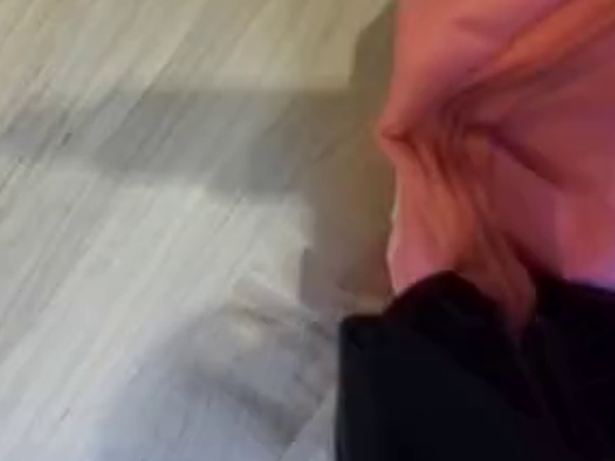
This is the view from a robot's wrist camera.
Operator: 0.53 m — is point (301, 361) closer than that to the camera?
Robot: yes
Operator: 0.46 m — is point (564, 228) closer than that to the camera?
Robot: yes
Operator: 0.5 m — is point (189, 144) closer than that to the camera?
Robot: yes
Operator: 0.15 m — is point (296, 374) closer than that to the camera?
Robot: no
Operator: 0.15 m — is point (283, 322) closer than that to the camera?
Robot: no
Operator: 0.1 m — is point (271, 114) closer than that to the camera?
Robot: no
